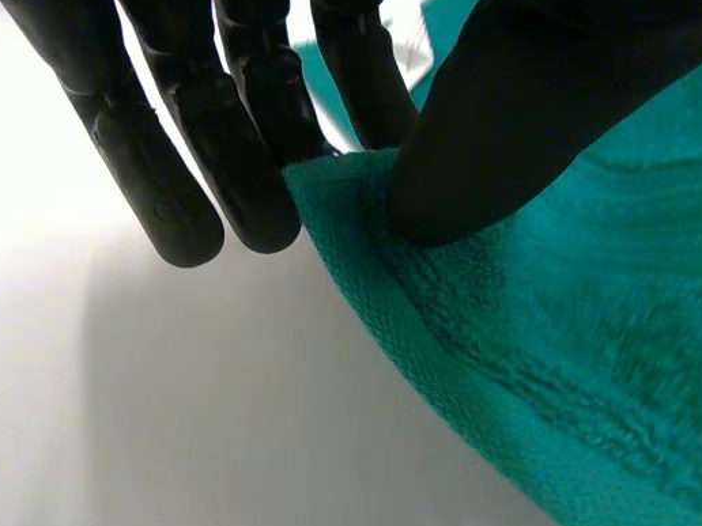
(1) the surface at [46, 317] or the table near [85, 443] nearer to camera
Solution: table near [85, 443]
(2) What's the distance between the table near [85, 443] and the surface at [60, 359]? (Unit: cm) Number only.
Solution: 3.8
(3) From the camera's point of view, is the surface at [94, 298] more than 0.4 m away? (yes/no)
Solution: No
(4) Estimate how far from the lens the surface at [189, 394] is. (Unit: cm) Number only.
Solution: 18.9
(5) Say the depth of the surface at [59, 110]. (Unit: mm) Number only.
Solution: 309
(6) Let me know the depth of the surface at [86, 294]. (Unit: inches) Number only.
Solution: 8.6
